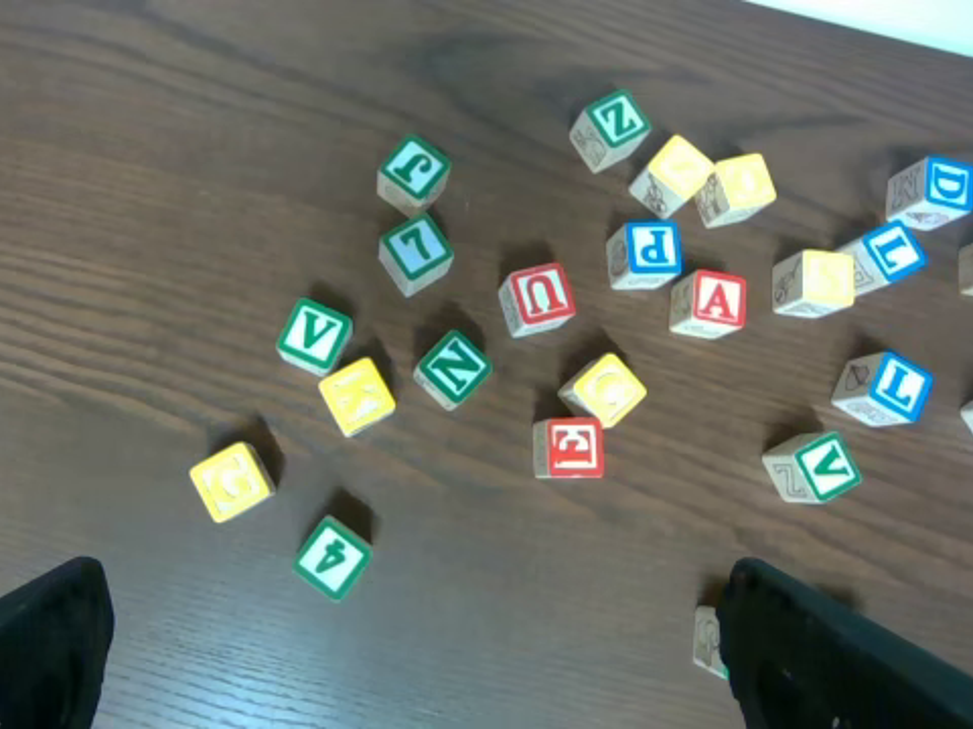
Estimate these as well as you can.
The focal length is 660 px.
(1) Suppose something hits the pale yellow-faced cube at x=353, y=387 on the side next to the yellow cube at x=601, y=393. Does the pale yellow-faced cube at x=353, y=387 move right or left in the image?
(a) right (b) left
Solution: b
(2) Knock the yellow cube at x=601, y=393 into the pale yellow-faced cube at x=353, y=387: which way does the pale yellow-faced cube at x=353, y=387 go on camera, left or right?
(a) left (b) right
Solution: a
